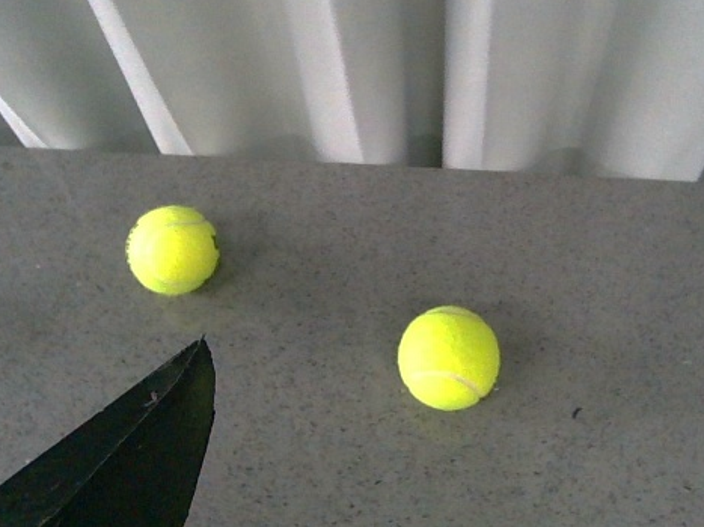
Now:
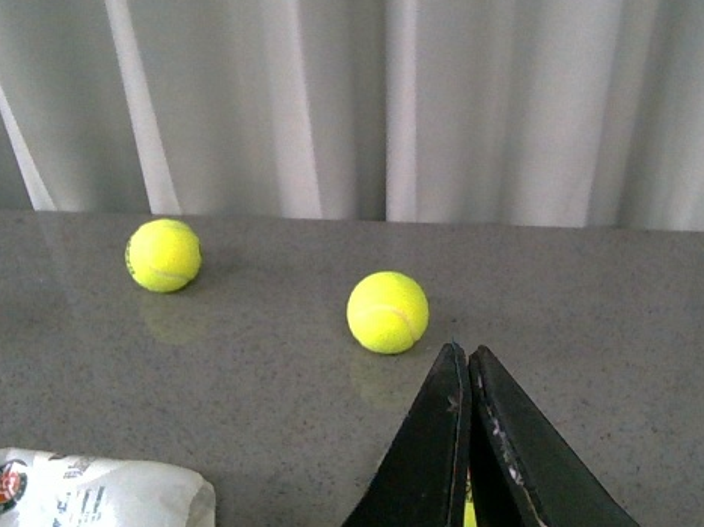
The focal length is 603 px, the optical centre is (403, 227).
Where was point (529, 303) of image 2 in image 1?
[622, 315]
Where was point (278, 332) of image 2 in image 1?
[315, 357]
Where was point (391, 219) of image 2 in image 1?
[449, 164]
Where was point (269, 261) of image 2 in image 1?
[301, 236]
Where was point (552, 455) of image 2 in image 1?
on the gripper
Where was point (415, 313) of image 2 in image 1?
[482, 377]
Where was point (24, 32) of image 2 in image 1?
out of view
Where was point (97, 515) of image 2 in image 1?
out of view
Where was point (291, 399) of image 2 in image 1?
[334, 469]
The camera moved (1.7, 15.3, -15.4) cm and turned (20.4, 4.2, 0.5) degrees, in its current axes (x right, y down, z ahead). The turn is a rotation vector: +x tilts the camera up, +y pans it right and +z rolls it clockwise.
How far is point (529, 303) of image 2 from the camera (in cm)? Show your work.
Match in image 1: (622, 315)
Lens distortion: small
Without the rotation = (622, 315) rotated by (-20.4, -4.2, -0.5) degrees = (598, 549)
Shift in y = 549 − 303 = 246 px
Pixels from centre = 549 − 227 = 322 px
Depth = (focal length × move down − pixels from centre × move ahead) / shift = (603 × 15.3 − 322 × (-15.4)) / 246 = (9225.9 − (-4958.8)) / 246 = 14184.7 / 246 = 57.7 cm
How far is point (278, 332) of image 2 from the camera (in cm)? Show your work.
Match in image 1: (315, 357)
Lens distortion: small
Without the rotation = (315, 357) rotated by (-20.4, -4.2, -0.5) degrees = (253, 618)
Shift in y = 618 − 332 = 286 px
Pixels from centre = 618 − 227 = 391 px
Depth = (focal length × move down − pixels from centre × move ahead) / shift = (603 × 15.3 − 391 × (-15.4)) / 286 = (9225.9 − (-6021.4)) / 286 = 15247.3 / 286 = 53.3 cm
